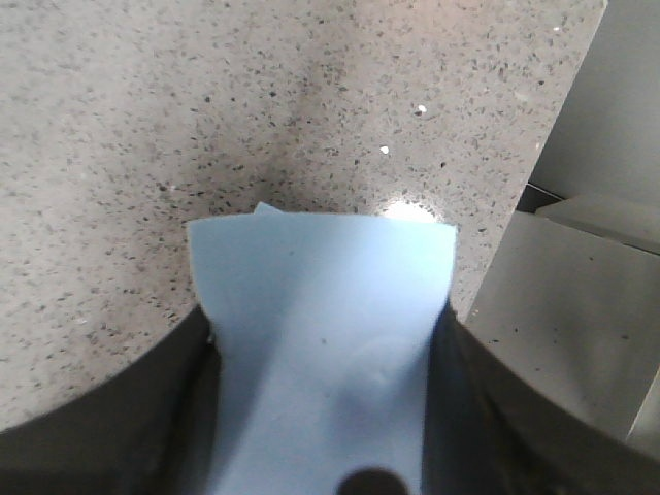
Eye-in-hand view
1. Seen from the camera, which is farther off, the spot at pixel (253, 388) or the spot at pixel (42, 216)?
spot at pixel (42, 216)
2. How far apart, point to point, are the spot at pixel (36, 44) and the spot at pixel (496, 234), in cm? Round it.
23
3. Between the spot at pixel (36, 44) and the spot at pixel (491, 400), which is further from where the shot was taken?
spot at pixel (36, 44)
4. Any idea how far the spot at pixel (253, 388) is from the spot at pixel (42, 216), in cm? Round it.
17
5. Please report the distance between the lens and the spot at pixel (496, 234). I need it in cm. Round it.
23
